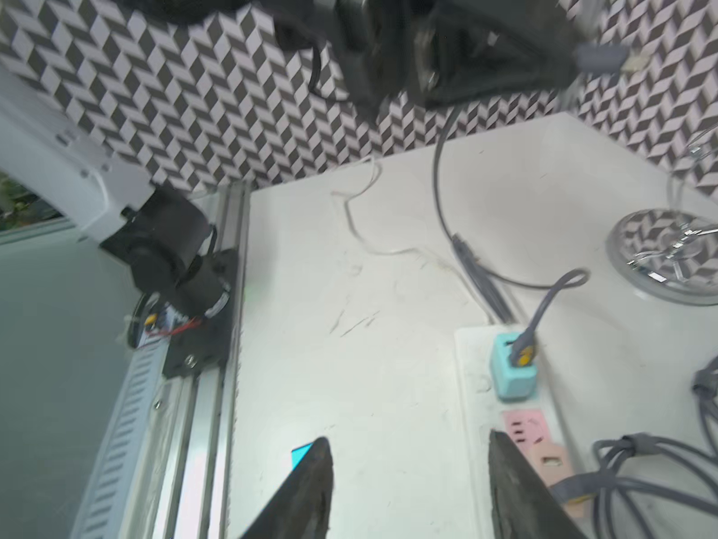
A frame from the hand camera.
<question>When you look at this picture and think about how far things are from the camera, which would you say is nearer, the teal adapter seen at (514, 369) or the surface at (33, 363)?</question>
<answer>the teal adapter seen at (514, 369)</answer>
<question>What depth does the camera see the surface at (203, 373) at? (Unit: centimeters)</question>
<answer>36.1 centimeters</answer>
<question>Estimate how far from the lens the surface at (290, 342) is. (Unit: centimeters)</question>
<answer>37.0 centimeters</answer>
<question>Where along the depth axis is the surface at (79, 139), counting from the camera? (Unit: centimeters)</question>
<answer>29.2 centimeters</answer>
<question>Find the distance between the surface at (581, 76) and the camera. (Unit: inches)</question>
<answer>4.5 inches</answer>
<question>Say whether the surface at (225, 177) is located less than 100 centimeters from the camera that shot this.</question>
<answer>yes</answer>
